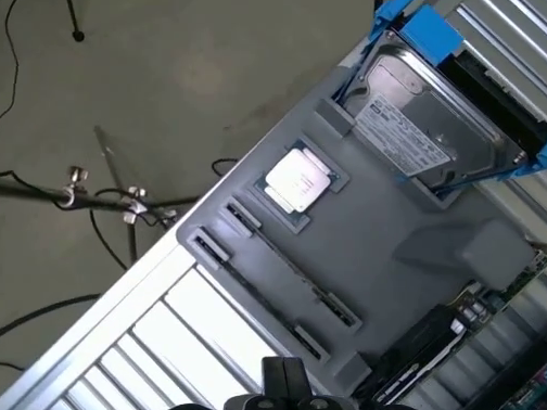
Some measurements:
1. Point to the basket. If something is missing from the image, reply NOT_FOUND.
NOT_FOUND
2. Can the camera see the hard drive right now?
yes
3. Locate the processor chip with one point. If something is missing from the image, reply NOT_FOUND.
299,180
4. Is pixel 481,334 nearer the camera than pixel 402,93, or is it the reverse?
pixel 402,93
